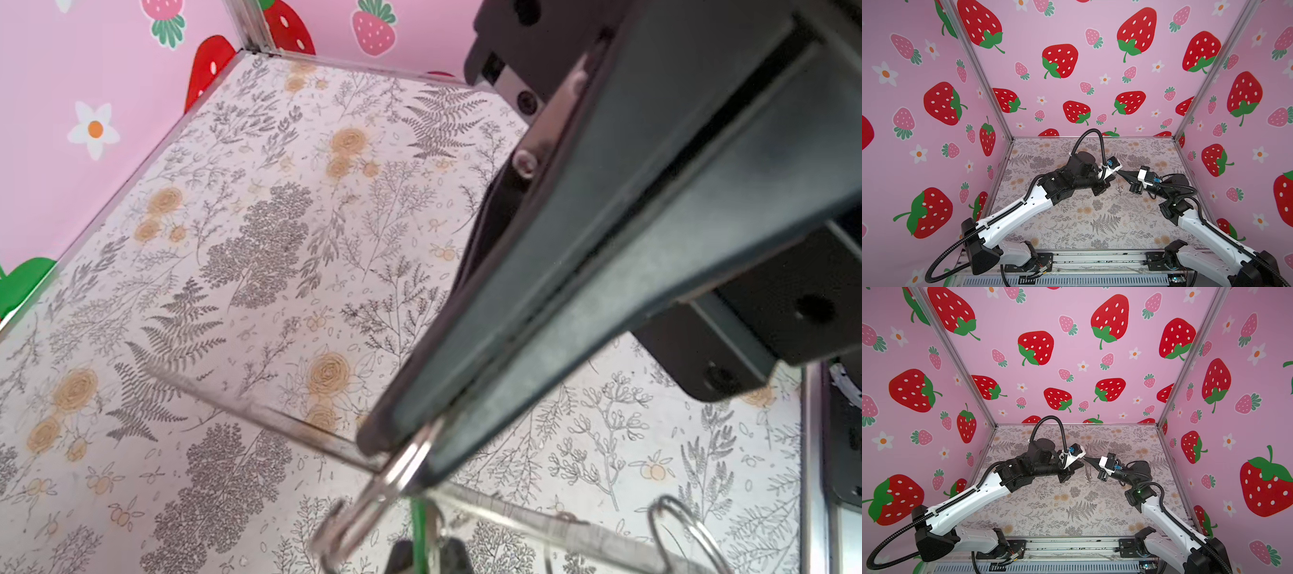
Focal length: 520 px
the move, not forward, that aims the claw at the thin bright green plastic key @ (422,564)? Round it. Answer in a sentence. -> Lining up the fingers on the thin bright green plastic key @ (422,564) means moving them 0 cm to the left and 1 cm up.
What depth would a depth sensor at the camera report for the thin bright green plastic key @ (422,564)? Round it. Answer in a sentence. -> Along the camera's viewing axis, the thin bright green plastic key @ (422,564) is 8 cm out.
